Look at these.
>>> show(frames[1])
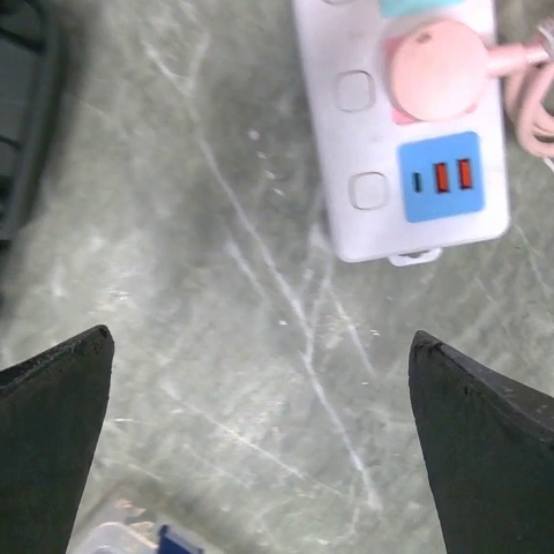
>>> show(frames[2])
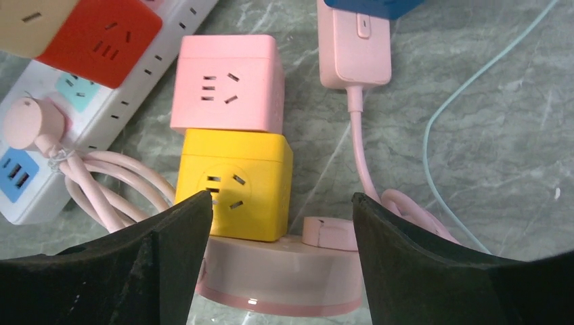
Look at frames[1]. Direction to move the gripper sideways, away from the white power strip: left.
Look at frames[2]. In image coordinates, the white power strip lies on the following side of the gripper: left.
